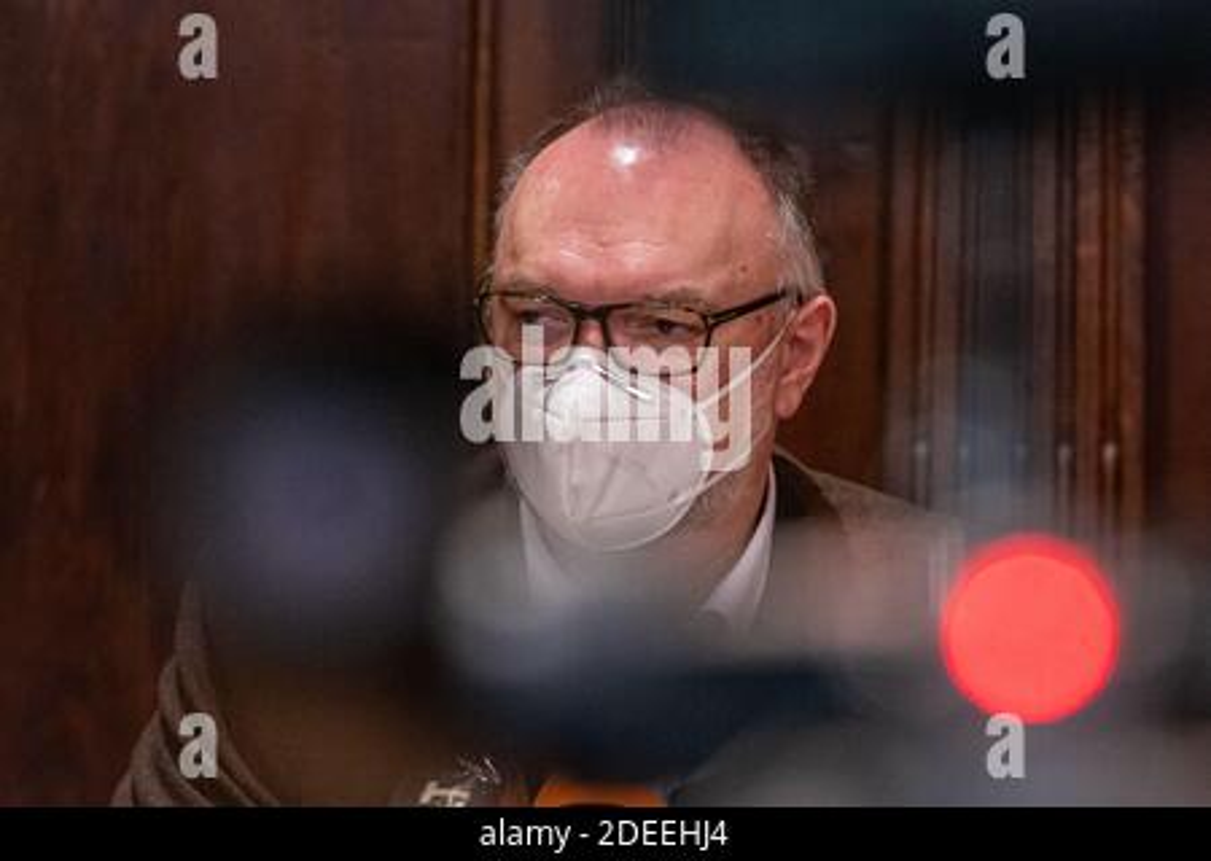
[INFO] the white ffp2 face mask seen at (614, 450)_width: 11.7 centimeters.
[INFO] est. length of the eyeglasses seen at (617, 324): 14.7 centimeters.
